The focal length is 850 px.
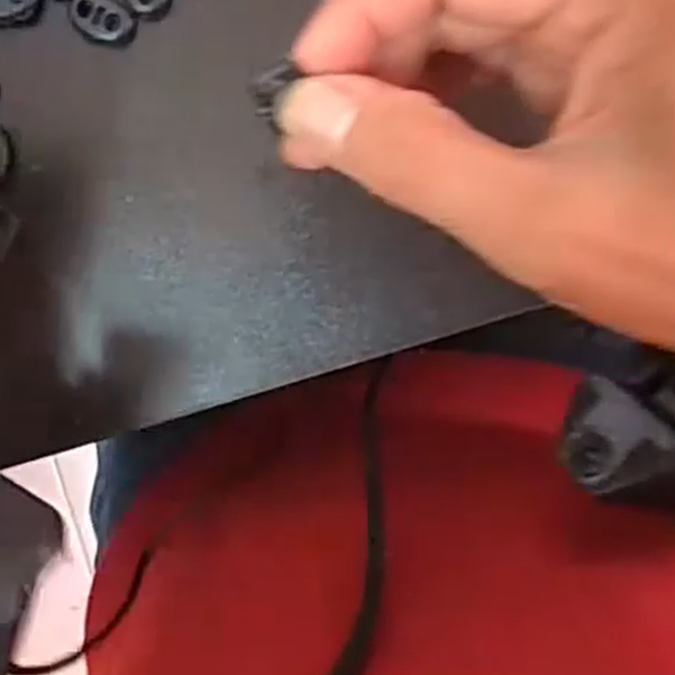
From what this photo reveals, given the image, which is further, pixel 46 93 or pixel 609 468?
pixel 46 93

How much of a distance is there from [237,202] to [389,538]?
0.11 m

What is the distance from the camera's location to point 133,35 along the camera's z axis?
26.5 cm

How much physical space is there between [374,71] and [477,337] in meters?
0.20

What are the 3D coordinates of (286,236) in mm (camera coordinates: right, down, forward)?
(-17, -33, 276)

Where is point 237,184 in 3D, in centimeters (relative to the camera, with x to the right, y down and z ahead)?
(-3.3, -5.0, 27.4)

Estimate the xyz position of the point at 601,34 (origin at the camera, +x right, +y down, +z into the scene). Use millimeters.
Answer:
(49, -57, 162)

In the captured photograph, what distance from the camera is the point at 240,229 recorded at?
0.909ft

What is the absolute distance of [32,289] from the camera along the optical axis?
0.28m

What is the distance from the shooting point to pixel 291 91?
0.583 feet

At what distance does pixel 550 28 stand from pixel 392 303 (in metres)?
0.12

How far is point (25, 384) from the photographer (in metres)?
0.28

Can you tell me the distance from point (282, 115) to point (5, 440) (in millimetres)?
162

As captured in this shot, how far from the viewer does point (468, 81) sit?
22.2cm

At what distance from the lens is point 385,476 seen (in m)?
0.28

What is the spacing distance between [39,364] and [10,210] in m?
0.05

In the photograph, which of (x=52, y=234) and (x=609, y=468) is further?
(x=52, y=234)

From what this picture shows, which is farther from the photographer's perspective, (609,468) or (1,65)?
(1,65)

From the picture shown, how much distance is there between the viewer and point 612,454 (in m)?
0.23

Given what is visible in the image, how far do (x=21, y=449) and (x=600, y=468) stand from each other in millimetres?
178

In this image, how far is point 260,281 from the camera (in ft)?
0.92
